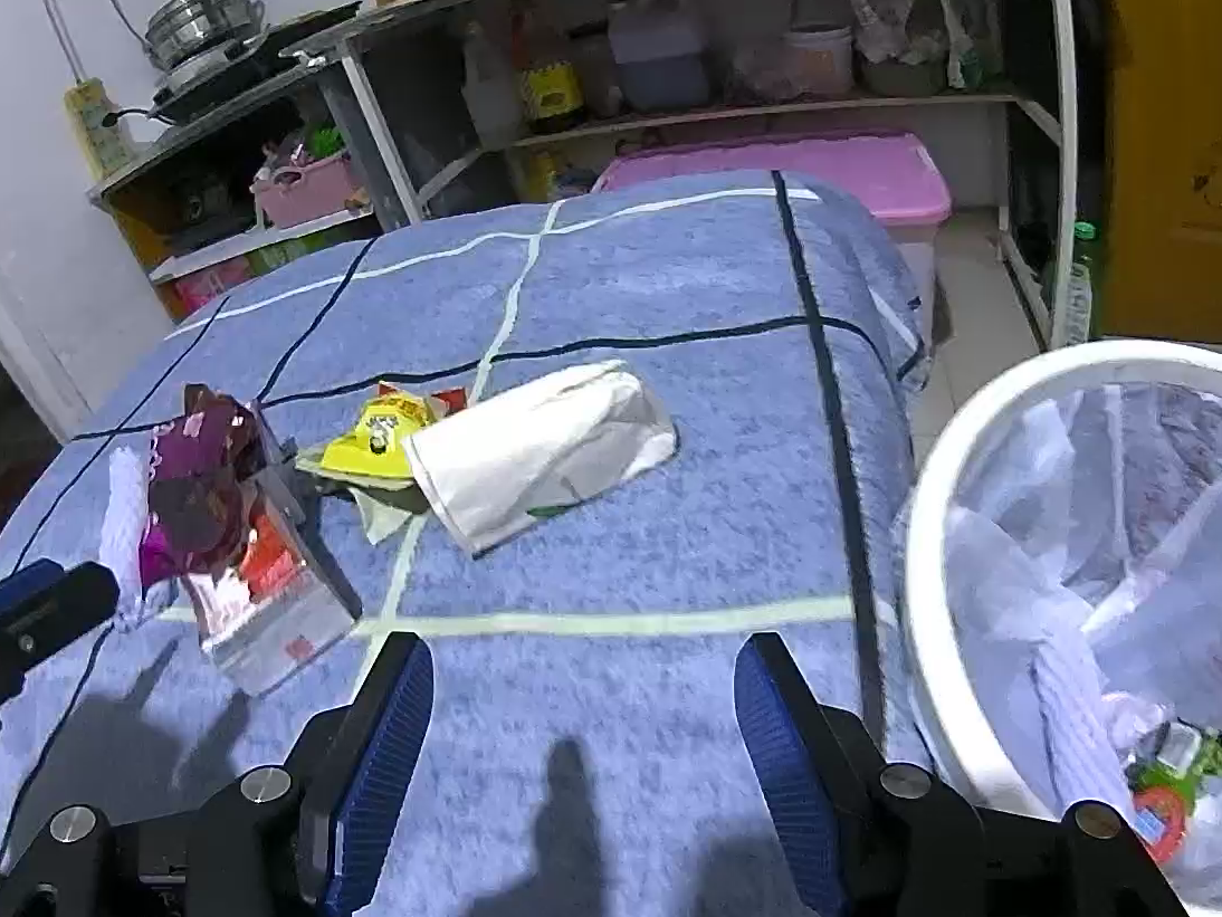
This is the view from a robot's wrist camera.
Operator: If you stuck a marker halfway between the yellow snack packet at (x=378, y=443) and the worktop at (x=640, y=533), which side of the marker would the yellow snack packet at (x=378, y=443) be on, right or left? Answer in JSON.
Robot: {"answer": "left"}
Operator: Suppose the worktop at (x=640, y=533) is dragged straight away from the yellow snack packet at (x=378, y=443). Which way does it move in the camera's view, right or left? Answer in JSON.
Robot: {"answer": "right"}
